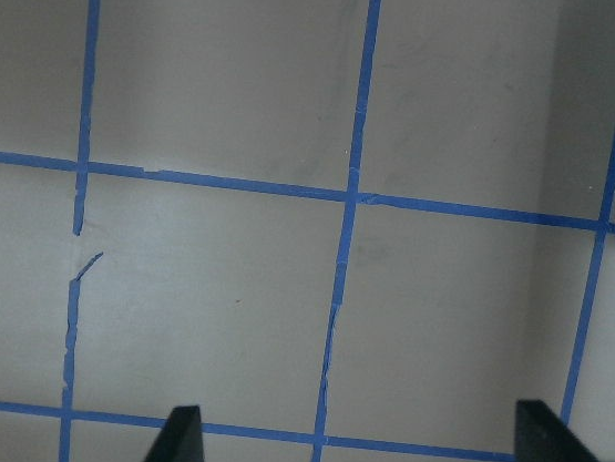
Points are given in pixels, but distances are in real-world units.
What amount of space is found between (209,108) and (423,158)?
20.0cm

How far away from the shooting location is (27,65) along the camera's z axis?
0.461 m

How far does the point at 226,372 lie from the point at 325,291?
12.5cm

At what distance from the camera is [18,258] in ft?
1.596

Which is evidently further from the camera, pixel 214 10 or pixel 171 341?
pixel 171 341

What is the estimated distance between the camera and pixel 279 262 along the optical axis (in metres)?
0.484

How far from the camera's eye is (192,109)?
18.28 inches

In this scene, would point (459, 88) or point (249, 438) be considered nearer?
point (459, 88)

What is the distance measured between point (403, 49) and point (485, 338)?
0.928ft

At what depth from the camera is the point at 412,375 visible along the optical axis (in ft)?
1.635

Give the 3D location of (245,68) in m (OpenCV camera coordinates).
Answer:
(-0.055, -0.146, 0.459)

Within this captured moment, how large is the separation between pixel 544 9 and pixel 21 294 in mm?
548

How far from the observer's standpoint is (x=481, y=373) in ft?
1.632

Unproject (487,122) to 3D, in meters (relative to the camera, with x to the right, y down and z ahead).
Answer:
(0.164, -0.099, 0.462)

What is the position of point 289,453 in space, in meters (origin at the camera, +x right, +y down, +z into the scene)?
(-0.017, 0.221, 0.511)

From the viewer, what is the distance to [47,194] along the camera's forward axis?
0.477 meters

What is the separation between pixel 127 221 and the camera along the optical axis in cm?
48.0

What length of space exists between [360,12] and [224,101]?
0.474 feet

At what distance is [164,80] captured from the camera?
0.461 meters

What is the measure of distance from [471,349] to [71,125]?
0.429 m
